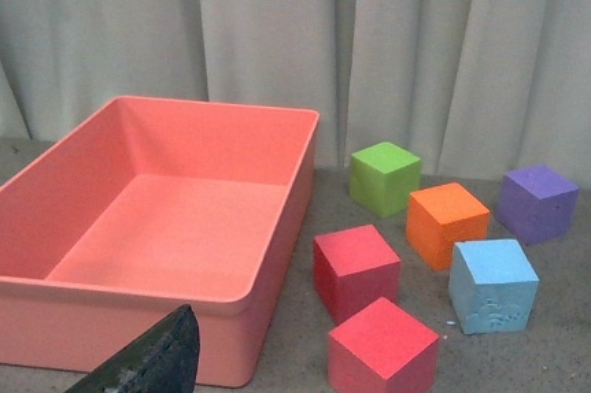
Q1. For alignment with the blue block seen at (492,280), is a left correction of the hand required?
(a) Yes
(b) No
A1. b

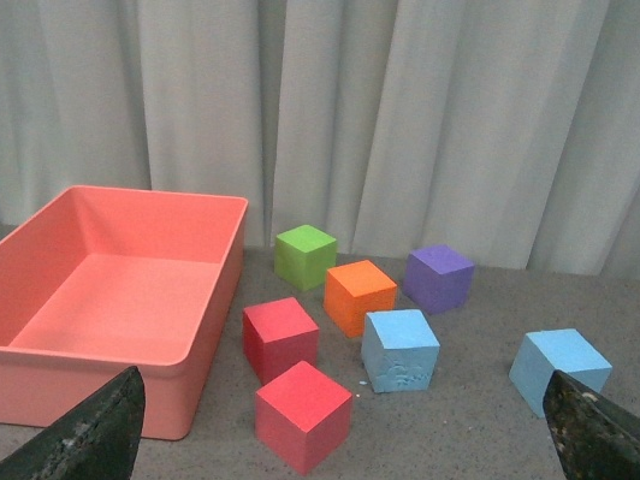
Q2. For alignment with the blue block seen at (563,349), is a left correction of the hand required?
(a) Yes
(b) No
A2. b

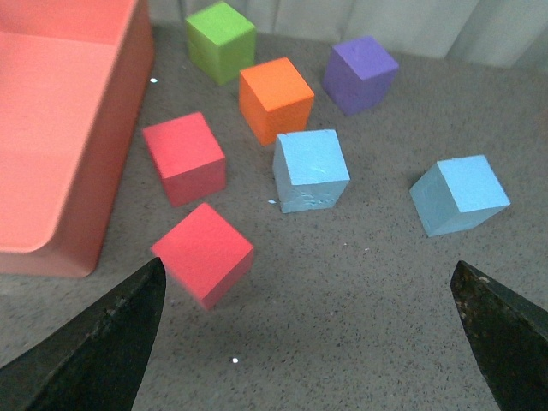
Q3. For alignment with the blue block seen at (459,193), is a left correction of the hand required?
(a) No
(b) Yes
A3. a

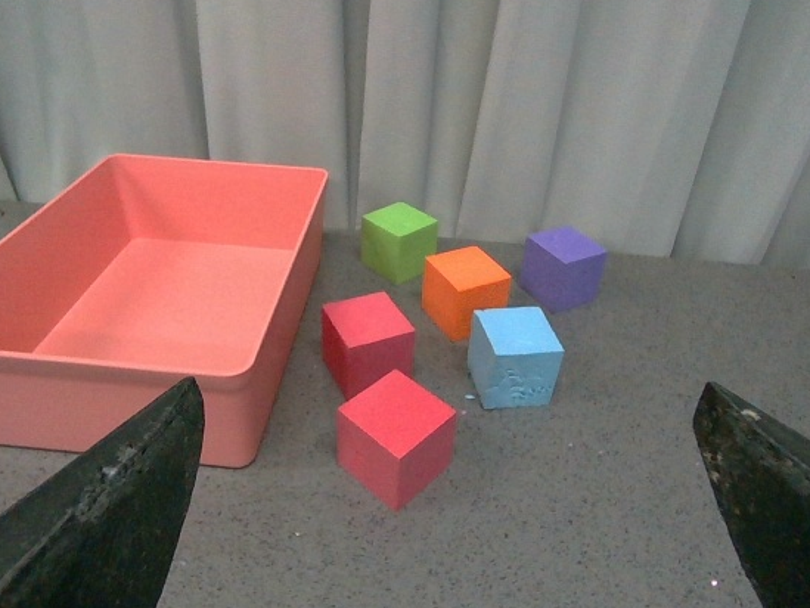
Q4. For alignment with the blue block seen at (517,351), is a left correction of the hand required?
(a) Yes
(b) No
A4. b

